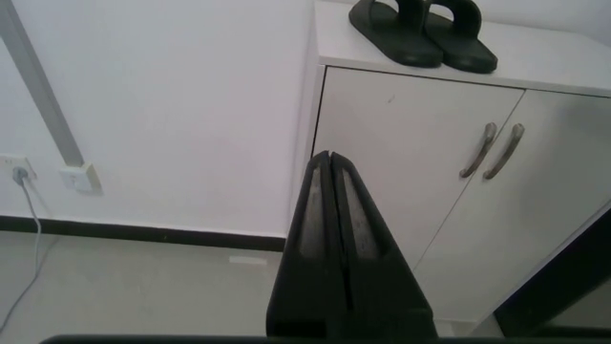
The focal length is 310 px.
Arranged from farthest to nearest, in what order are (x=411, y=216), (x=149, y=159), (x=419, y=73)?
(x=149, y=159) → (x=411, y=216) → (x=419, y=73)

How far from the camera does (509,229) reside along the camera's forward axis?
19.04 inches

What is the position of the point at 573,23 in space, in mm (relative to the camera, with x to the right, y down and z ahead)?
(488, -273, 539)

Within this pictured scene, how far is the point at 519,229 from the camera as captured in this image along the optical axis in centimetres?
48.4

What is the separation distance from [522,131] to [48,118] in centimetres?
80.7

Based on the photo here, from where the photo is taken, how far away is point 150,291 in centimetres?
77.2

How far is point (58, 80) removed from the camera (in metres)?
0.58

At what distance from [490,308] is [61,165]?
993 millimetres

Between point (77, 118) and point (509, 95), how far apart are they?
2.449 feet

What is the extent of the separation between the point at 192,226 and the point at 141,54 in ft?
1.49

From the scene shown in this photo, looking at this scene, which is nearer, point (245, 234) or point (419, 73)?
point (419, 73)

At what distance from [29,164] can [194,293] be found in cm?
48.5

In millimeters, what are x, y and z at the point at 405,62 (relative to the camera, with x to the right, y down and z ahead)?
(105, -114, 308)

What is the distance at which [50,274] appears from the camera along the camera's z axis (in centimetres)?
77.0

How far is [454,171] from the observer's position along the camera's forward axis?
0.40 m

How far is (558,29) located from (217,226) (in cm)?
85.3

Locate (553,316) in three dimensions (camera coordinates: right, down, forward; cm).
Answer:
(55.6, 31.0, 66.3)

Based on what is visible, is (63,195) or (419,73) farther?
(63,195)

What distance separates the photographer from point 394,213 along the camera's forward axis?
0.45m

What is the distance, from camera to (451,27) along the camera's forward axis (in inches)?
15.54

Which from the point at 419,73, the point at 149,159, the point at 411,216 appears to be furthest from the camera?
the point at 149,159

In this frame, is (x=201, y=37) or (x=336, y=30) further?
(x=201, y=37)

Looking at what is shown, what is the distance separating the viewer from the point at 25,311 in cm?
70.9
